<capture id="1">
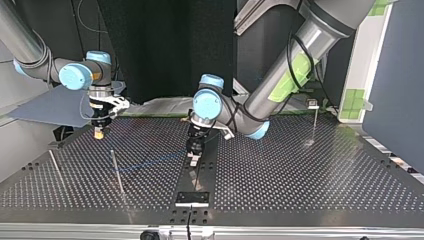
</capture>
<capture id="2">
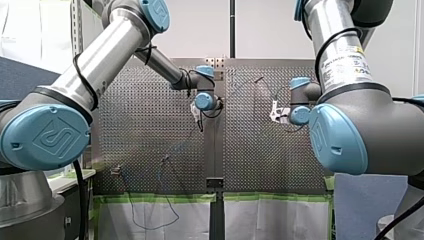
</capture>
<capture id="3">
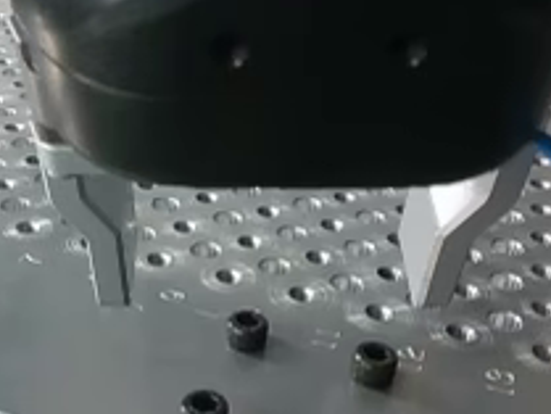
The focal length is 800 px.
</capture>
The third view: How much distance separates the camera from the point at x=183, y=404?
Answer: 15.7 centimeters
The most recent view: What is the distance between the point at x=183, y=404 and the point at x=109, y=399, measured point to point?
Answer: 1.8 centimeters
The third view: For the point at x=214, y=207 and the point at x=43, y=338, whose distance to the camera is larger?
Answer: The point at x=214, y=207
